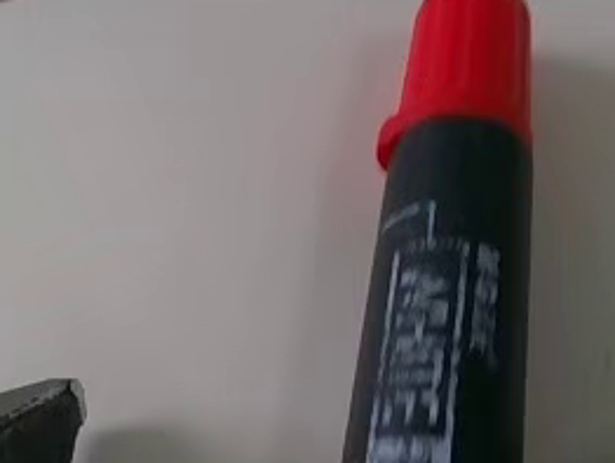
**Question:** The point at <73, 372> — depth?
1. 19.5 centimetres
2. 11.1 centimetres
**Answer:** 2

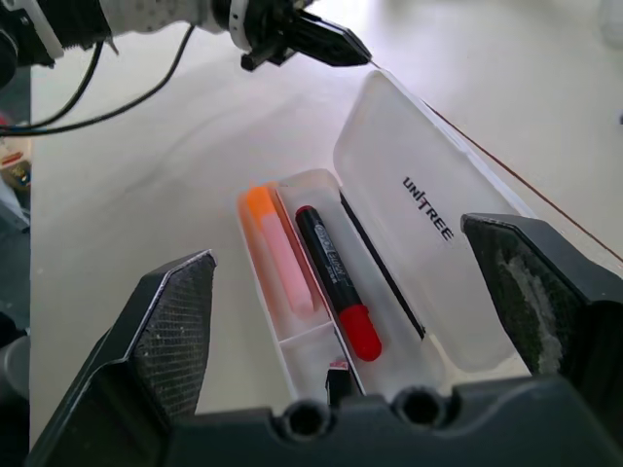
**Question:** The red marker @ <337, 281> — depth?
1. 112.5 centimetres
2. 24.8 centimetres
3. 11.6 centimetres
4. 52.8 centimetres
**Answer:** 2

